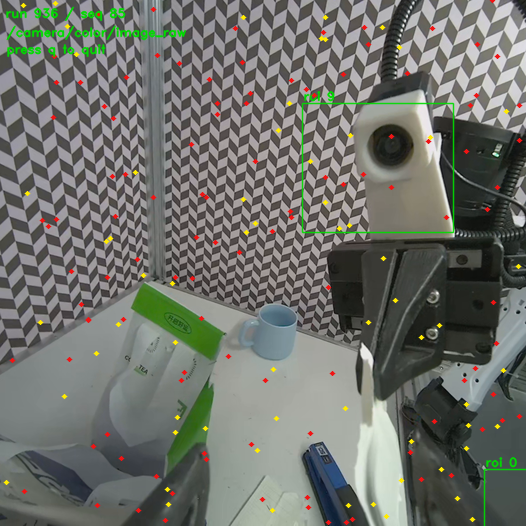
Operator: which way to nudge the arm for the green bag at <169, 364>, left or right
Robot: left
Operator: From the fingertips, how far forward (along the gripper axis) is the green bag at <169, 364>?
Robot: 19.0 cm
